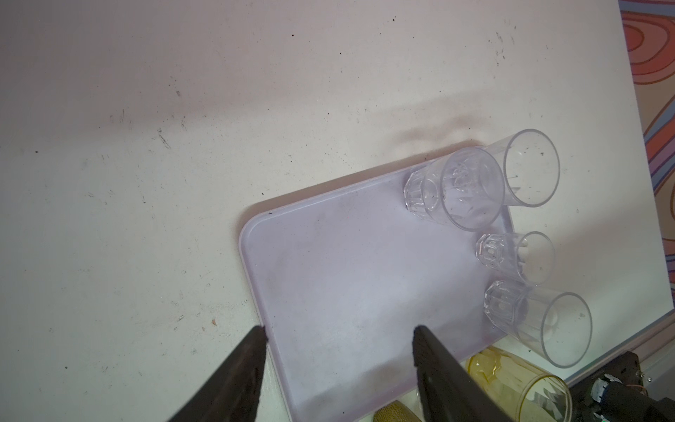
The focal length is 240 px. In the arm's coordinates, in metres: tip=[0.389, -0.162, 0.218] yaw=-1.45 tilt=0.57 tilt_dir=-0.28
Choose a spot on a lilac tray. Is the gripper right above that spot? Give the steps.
Lilac tray: at (347, 292)
Going straight down, the gripper lands at: (296, 261)
Gap right in the picture ≈ 0.066 m
Gap up in the picture ≈ -0.040 m
Picture right, in the arm's axes = (cos(yaw), sin(yaw)) = (cos(-1.45), sin(-1.45)) = (0.121, -0.993)
Picture up, in the arm's axes = (-sin(yaw), cos(yaw)) = (0.993, 0.121)
Move = gap right × picture right + gap up × picture up = 0.066 × (0.121, -0.993) + (-0.040) × (0.993, 0.121) = (-0.032, -0.070) m
Goal = tip + move = (0.389, -0.162) + (-0.032, -0.070) = (0.357, -0.232) m
Distance to move = √((-0.032)² + (-0.070)²) = 0.077 m
Lined up (within 0.02 m)? 0.077 ≥ 0.02, so no
